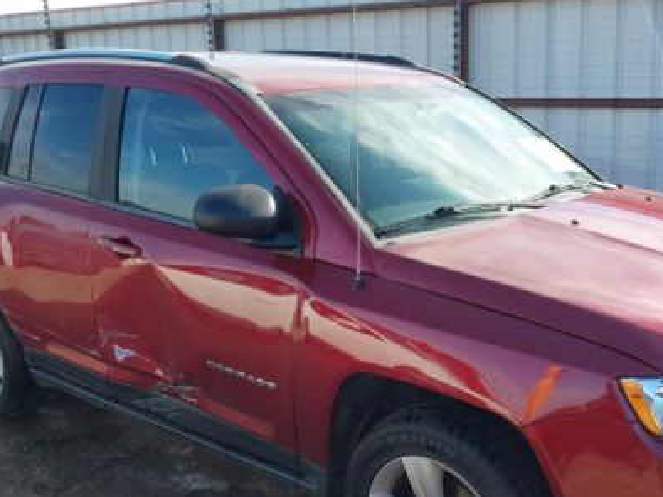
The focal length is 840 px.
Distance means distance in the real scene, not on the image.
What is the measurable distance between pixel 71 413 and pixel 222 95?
2.36 meters

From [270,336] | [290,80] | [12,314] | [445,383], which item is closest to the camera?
[445,383]

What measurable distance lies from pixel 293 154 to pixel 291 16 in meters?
7.70

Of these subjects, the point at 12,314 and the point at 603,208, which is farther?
the point at 12,314

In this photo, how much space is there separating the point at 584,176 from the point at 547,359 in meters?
1.82

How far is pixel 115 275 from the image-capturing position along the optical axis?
343 cm

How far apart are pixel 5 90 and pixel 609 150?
224 inches

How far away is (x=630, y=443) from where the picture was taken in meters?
2.07

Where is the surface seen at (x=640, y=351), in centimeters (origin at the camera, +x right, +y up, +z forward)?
(79, -26, 209)

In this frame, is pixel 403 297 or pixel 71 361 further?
pixel 71 361

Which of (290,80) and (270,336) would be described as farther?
(290,80)

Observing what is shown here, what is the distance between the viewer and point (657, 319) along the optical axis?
7.12 feet

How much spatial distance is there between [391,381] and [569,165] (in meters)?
1.71

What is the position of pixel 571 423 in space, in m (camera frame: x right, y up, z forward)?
(0.63, -0.46, 2.15)

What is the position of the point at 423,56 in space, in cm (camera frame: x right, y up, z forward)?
(101, 211, 922)

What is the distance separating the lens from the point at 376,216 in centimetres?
281

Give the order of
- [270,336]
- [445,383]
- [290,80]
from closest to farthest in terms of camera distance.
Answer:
1. [445,383]
2. [270,336]
3. [290,80]

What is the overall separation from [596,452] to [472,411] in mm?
428

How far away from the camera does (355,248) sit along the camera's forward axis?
105 inches

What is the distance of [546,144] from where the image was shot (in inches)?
155

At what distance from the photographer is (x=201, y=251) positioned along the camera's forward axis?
3079 millimetres

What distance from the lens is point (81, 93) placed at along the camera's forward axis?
383 cm

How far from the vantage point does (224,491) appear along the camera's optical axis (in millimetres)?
3737
